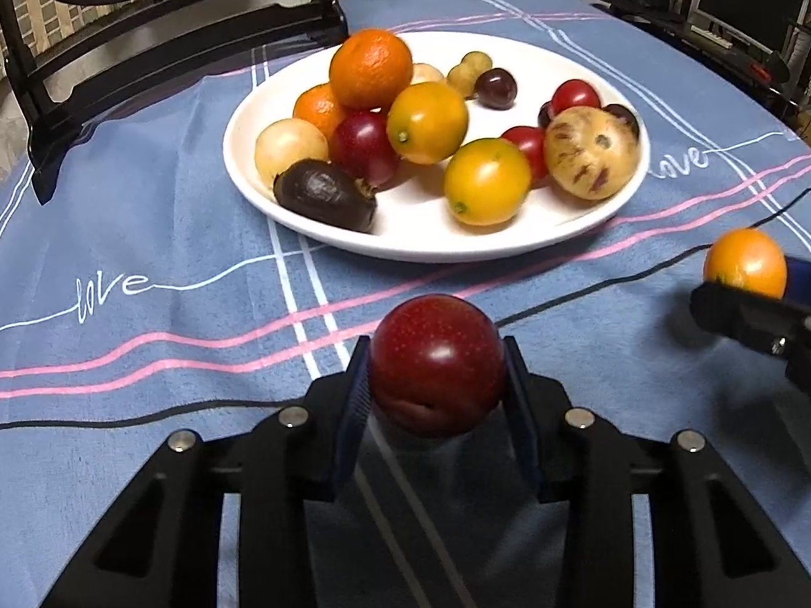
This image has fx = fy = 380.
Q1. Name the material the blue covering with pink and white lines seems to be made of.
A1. Woven fabric

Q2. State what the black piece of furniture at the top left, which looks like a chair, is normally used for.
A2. A chair is normally used for sitting on.

Q3. i wonder if the dark red plum seen at (437, 362) is wider than 6 cm
(yes/no)
A3. no

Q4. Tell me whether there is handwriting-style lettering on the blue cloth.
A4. Yes, the word "love" is written on the blue cloth.

